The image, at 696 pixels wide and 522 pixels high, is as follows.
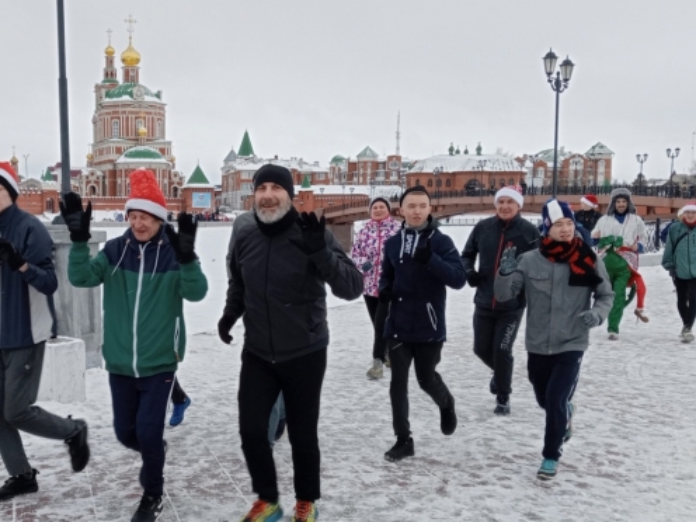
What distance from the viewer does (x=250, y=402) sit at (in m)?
3.62

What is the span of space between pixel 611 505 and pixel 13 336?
3.66 metres

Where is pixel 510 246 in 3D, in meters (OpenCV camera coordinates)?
(1.34, -0.12, 5.67)

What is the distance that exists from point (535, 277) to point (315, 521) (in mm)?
2181

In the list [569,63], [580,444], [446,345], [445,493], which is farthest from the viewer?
[569,63]

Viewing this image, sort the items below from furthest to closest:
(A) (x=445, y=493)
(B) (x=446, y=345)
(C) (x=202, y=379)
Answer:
(B) (x=446, y=345) > (C) (x=202, y=379) > (A) (x=445, y=493)

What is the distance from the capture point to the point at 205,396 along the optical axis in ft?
21.0

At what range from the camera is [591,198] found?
10749 mm

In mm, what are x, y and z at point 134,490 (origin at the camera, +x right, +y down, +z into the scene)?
(-1344, 1442, 4160)

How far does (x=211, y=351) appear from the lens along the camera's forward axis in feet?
27.8

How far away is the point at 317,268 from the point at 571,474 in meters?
2.47

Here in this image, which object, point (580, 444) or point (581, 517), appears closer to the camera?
point (581, 517)

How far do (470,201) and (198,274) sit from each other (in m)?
44.6

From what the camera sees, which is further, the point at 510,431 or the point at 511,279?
the point at 510,431

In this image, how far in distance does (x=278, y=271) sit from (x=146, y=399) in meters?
1.04

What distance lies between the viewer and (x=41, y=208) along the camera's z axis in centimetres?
6247

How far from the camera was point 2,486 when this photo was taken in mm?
4019

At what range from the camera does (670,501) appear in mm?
4232

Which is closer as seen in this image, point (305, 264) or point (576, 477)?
point (305, 264)

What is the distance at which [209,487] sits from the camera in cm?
425

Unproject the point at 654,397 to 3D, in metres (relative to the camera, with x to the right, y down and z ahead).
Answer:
(2.95, 1.32, 6.70)

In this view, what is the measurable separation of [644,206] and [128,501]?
41128 millimetres

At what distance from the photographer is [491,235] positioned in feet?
19.0
